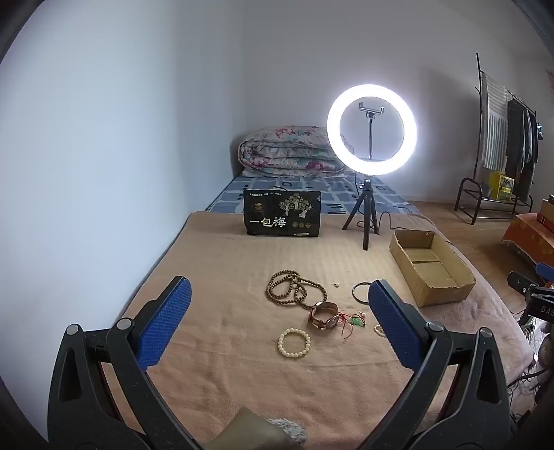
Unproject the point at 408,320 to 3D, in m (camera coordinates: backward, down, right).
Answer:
(-0.068, 0.042, 0.054)

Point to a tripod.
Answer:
(371,135)

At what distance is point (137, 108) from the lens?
39.8 centimetres

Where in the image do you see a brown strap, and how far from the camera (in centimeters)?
(323,315), 38.6 centimeters

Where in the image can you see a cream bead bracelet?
(294, 342)

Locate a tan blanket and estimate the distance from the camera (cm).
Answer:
(221, 262), 54.7 cm

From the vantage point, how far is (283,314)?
395 millimetres

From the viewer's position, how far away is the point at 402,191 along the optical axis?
1862mm

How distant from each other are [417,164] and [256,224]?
6.137ft

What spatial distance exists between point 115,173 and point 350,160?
1.974ft

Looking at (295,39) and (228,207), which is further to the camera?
(295,39)

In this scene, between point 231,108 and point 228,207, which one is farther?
point 231,108

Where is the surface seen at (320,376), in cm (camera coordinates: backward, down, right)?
(-26.8, 25.2, 6.9)

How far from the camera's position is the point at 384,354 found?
0.287 metres

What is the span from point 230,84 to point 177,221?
3.101ft

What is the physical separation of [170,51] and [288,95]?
1257 mm

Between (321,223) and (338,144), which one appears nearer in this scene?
(338,144)

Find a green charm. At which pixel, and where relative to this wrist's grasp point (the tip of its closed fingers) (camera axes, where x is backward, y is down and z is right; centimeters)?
(353, 321), offset (-23.6, 16.7, 14.9)

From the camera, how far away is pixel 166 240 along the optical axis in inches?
23.66

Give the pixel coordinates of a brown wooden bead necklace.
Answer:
(294, 289)

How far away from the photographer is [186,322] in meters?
0.361

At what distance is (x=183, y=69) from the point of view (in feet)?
1.858

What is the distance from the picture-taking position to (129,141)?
393mm
